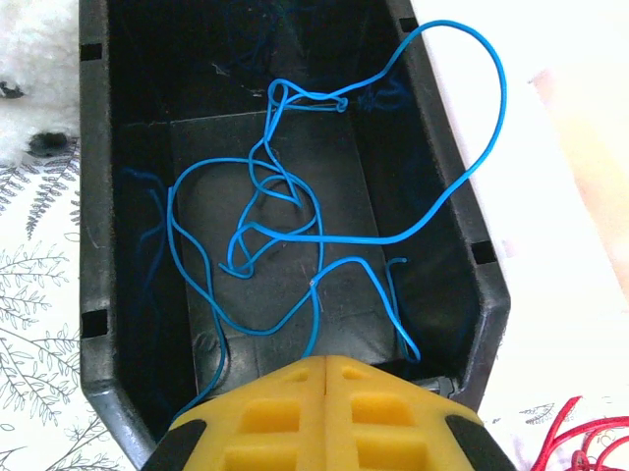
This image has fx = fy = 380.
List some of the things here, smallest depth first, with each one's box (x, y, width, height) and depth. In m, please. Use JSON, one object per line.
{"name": "white plush toy", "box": [0, 0, 80, 165], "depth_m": 0.166}
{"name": "black plastic bin", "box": [81, 0, 428, 467], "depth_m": 0.175}
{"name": "blue wire", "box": [166, 20, 341, 397], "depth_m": 0.188}

